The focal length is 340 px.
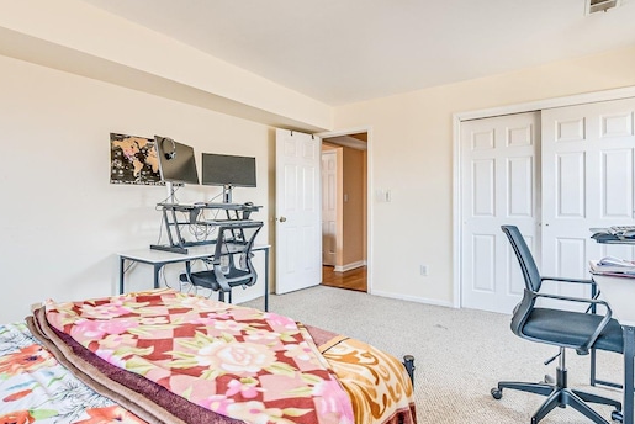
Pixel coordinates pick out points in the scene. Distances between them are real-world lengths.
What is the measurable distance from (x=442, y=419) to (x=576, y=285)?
235 centimetres

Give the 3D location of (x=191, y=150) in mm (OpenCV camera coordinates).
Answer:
(-1159, -562, 3087)

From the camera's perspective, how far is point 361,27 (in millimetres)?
2563

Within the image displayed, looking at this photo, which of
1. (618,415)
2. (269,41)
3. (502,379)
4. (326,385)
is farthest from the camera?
(269,41)

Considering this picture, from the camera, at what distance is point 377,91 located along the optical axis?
404 cm

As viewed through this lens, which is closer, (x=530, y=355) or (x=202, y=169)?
(x=530, y=355)

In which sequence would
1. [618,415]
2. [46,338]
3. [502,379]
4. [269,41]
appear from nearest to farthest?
[46,338], [618,415], [502,379], [269,41]

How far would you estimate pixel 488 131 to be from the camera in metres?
3.70

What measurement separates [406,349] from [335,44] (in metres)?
2.52

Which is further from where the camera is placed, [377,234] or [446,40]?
[377,234]

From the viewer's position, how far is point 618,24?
259 cm

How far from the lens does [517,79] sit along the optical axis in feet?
11.4

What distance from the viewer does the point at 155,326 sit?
1.20 m

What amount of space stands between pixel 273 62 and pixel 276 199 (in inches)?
63.6

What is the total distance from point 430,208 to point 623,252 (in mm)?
1662

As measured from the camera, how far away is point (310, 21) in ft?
8.05

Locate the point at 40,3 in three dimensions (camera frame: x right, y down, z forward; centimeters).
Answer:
(-168, -127, 198)

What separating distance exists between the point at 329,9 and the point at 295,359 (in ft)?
7.36

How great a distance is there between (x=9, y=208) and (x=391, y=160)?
365cm

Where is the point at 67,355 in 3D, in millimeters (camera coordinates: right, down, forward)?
(-736, 421, 990)

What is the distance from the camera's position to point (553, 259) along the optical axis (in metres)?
3.35

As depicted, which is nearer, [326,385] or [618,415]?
[326,385]

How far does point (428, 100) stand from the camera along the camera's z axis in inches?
156
